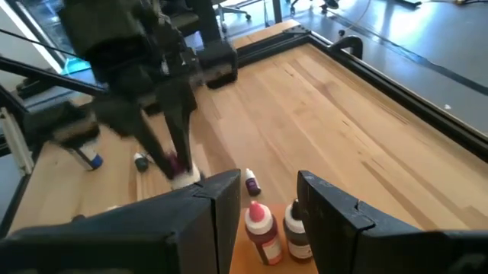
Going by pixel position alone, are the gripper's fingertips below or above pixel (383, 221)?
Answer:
Above.
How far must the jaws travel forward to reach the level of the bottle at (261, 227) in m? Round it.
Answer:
0.10 m.
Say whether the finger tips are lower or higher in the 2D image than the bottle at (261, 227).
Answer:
Higher.
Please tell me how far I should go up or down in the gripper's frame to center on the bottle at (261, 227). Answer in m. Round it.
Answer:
0.11 m down.
